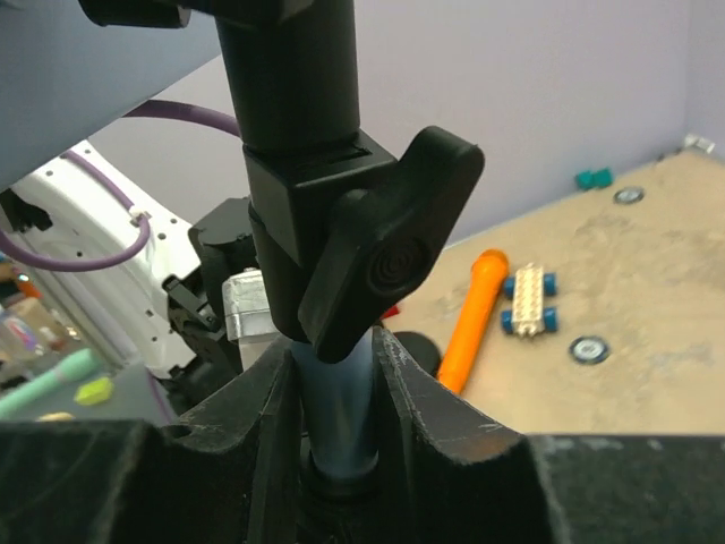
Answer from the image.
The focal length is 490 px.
Query: which one is more distant point <236, 308> or point <318, 121>
Result: Point <236, 308>
Query: which one is more distant point <238, 247> or point <85, 405>
Result: Point <85, 405>
Query: which one is more distant point <279, 168> or point <114, 303>
Result: Point <114, 303>
Query: Depth of point <583, 206> from the viewer? Roughly is fine.
Result: ~76 cm
Query: Can you measure point <583, 206> to point <236, 308>? Roughly is fine.
Result: ~69 cm
Query: Not the pixel distance, the real one: how far is point <85, 405> from point <318, 121>? Roughly is fine.
Result: ~85 cm
